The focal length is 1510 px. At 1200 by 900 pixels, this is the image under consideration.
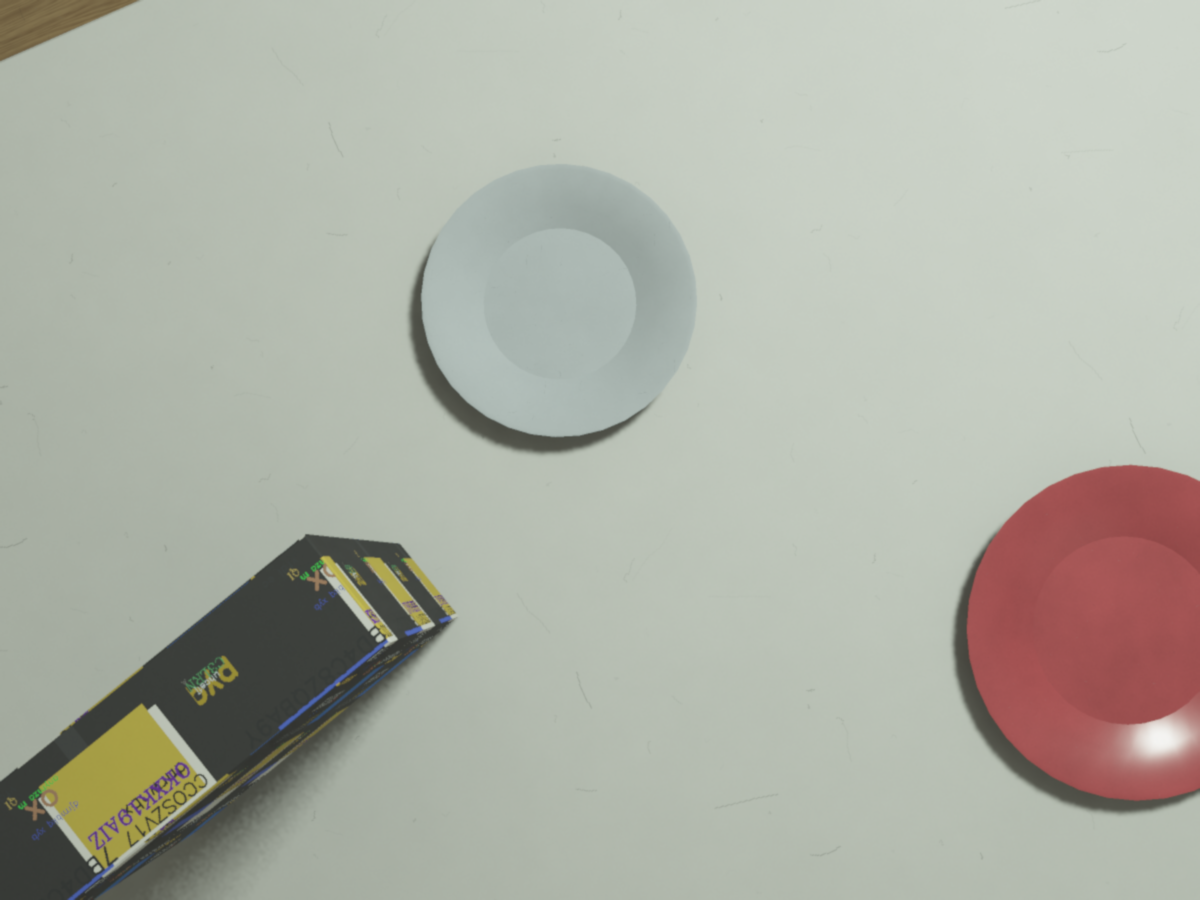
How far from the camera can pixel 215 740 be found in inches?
23.40

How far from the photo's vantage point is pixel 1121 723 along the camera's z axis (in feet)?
2.89

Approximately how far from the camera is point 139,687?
1.955 feet

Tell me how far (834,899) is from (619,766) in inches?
5.75

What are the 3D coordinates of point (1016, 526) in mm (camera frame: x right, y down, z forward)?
(242, 44, 877)

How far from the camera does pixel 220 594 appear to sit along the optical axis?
0.89 m

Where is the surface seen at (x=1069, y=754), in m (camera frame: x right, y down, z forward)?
(0.270, 0.175, 0.869)

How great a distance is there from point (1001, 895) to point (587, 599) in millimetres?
295

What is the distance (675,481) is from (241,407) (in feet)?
0.86

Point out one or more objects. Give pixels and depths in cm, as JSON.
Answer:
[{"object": "box", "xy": [212, 714], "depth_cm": 59.5}]

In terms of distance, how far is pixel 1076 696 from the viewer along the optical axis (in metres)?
0.88

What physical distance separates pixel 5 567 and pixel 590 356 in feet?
1.20

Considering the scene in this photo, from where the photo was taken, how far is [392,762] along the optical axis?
34.69 inches

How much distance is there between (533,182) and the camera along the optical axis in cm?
89.1

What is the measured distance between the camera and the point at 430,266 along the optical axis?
2.901ft
